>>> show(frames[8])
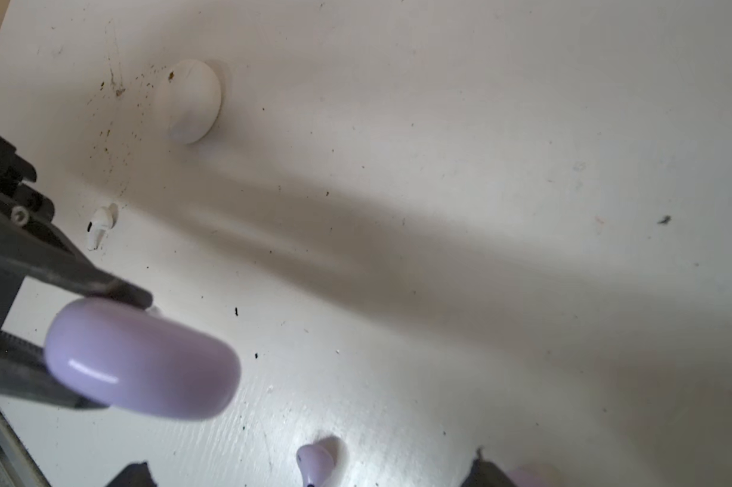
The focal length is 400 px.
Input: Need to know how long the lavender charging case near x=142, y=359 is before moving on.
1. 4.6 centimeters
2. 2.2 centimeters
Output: 1
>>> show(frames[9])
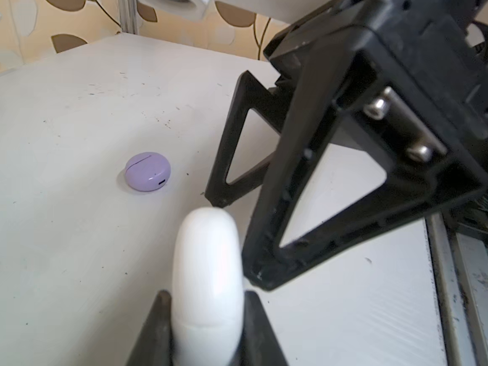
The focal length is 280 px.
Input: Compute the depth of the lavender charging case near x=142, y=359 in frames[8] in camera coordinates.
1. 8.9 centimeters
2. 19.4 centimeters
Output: 1
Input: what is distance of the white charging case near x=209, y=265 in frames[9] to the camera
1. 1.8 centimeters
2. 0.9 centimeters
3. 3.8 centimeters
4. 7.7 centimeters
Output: 4
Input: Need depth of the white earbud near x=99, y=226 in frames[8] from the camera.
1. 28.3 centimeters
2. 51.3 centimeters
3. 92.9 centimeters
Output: 1
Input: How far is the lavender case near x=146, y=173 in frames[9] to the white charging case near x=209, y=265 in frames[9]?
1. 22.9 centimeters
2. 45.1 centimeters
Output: 1
